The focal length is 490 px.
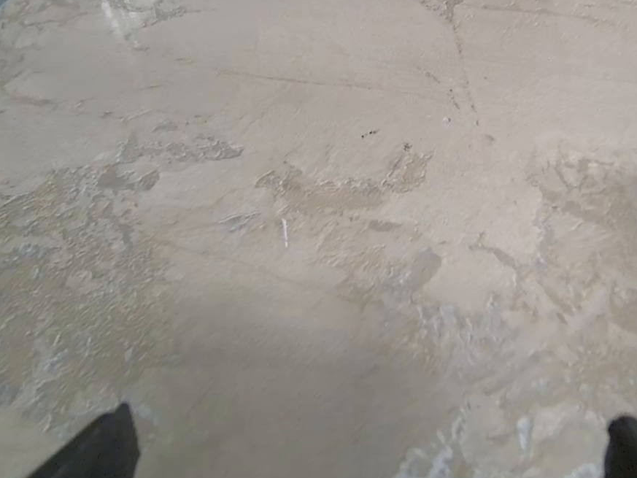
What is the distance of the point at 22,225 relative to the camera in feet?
0.705

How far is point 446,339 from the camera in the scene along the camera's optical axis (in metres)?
0.174

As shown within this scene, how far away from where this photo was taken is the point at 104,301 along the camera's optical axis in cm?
19.5

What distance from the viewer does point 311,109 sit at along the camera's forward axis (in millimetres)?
232

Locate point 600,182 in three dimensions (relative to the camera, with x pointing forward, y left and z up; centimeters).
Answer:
(19.6, -12.1, 2.2)

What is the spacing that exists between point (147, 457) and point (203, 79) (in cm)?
15.9

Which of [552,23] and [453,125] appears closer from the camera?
[453,125]

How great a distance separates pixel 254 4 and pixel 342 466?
22.7cm

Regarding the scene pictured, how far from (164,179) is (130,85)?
6.3 cm

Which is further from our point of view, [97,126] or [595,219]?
[97,126]

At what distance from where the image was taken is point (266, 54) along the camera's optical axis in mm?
253

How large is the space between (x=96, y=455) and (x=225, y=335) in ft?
0.295

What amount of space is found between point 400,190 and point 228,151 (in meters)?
0.079

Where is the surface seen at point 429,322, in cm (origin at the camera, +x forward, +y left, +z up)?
(17.8, -4.0, -2.7)

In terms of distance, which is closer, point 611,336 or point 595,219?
point 611,336

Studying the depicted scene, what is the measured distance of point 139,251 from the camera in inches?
8.01

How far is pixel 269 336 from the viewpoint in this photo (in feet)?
0.597

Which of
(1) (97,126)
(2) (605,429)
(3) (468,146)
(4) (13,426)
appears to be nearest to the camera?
(2) (605,429)

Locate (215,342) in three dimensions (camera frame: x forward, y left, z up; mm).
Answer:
(183, 35, -32)

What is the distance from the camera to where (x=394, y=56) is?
9.61 inches

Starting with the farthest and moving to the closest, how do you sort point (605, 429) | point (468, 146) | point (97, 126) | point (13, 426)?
point (97, 126)
point (468, 146)
point (13, 426)
point (605, 429)

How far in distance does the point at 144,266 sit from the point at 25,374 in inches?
1.88

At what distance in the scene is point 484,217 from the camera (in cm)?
19.5
